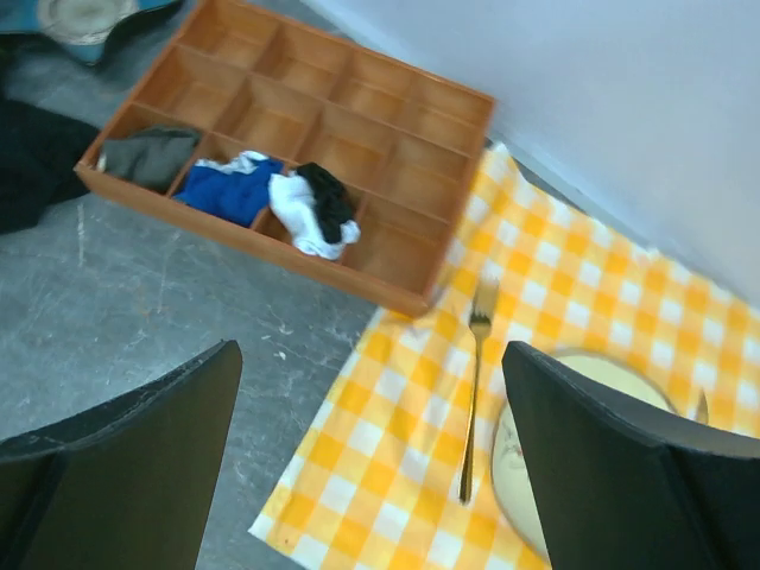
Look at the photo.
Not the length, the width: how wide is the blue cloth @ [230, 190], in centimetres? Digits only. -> 7.7
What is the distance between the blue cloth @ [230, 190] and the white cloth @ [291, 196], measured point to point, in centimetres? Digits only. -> 5.6
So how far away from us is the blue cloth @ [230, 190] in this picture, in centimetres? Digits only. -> 43.0
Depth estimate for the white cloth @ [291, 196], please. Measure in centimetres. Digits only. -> 43.5
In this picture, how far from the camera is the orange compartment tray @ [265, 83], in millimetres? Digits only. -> 490
